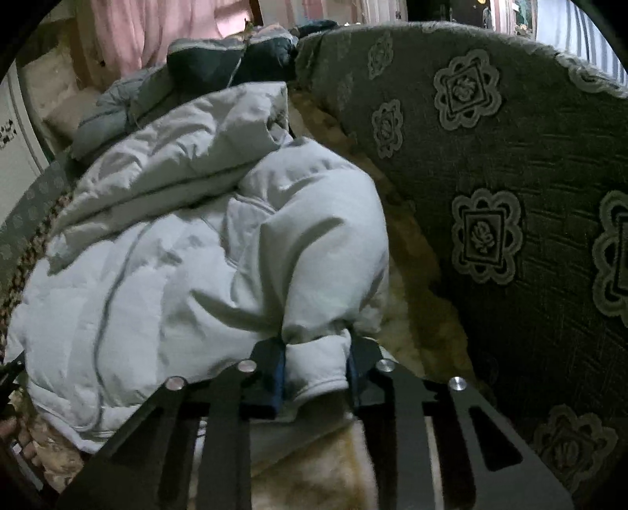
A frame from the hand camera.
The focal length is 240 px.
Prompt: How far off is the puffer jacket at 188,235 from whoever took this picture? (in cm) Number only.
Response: 17.9

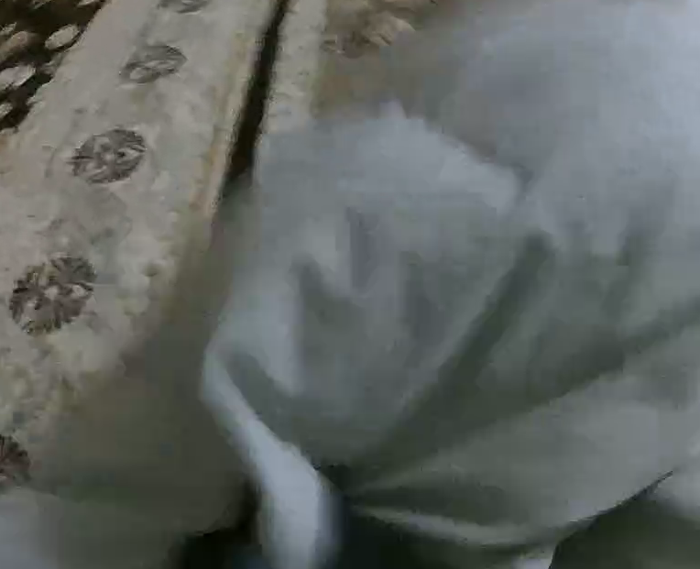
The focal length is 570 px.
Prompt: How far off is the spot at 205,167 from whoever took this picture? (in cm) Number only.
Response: 28.1

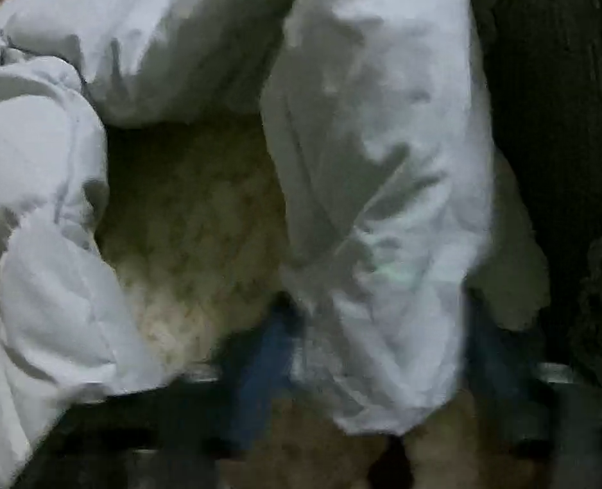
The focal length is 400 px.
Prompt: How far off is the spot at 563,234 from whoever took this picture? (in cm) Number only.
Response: 13.9

